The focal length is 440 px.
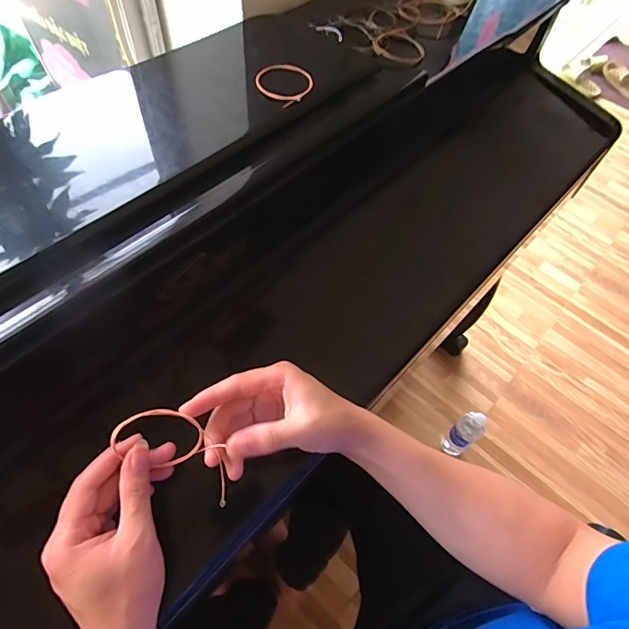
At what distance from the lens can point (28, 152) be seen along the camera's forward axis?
0.585 meters

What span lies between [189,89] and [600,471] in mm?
1350

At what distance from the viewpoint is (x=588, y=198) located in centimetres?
164.5

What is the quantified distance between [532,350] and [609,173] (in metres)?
0.907

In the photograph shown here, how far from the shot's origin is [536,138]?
0.754 m

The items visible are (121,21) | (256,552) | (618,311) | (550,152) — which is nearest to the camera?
(121,21)

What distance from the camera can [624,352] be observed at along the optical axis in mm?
1359

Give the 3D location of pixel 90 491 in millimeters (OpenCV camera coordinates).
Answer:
(-154, 121, 300)

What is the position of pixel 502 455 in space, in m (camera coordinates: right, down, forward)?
(0.511, 0.385, 1.187)

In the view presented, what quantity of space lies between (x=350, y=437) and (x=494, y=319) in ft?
3.825

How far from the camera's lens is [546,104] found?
716mm

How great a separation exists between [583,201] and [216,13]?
151.6 cm

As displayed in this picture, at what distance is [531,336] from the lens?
1377mm

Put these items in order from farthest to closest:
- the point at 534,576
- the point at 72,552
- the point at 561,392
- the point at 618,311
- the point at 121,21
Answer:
the point at 618,311 > the point at 561,392 > the point at 121,21 > the point at 534,576 > the point at 72,552

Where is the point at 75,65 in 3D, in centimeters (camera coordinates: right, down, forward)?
(-69.5, -72.4, 127.2)

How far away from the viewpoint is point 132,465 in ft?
1.016

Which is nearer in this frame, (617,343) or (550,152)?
(550,152)

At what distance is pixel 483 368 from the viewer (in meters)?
1.301

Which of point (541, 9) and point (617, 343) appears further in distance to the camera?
point (617, 343)

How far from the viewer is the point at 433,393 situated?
1.262m

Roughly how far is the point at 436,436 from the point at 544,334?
0.507 meters

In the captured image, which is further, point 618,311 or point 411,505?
point 618,311

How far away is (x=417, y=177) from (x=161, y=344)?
57.9 cm
